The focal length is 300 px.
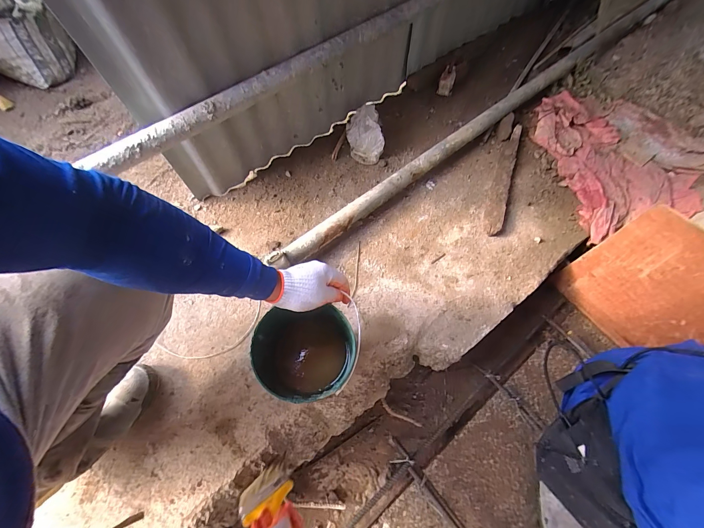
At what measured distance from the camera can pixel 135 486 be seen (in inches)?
23.10

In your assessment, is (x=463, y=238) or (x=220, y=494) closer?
(x=220, y=494)

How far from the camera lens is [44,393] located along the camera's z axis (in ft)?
1.131

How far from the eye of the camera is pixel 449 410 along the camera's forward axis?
809mm

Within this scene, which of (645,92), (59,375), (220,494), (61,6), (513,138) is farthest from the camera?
(645,92)

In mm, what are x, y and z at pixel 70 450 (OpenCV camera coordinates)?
(-464, 308, 496)

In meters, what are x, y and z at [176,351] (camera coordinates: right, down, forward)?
(-0.400, 0.200, 0.682)

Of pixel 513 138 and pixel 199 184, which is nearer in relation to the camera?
pixel 199 184

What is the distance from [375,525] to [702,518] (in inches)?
22.80

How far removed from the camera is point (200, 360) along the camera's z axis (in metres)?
0.677

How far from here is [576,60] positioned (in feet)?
3.552

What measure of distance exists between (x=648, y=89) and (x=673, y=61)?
0.754ft

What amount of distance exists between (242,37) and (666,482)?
3.181 feet

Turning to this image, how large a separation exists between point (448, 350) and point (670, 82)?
1.326m

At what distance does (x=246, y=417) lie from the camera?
0.641 meters

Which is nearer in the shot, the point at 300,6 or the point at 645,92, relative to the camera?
the point at 300,6

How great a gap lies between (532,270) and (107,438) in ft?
3.313

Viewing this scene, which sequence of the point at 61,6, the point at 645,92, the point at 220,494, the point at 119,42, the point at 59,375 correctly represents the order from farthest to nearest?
1. the point at 645,92
2. the point at 220,494
3. the point at 119,42
4. the point at 61,6
5. the point at 59,375

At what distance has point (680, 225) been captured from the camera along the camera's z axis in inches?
23.01

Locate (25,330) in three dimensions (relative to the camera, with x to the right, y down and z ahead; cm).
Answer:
(-36.3, 7.4, 33.4)

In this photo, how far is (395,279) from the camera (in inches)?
30.26

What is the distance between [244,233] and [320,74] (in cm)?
43.1

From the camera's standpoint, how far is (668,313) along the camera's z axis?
69.1cm
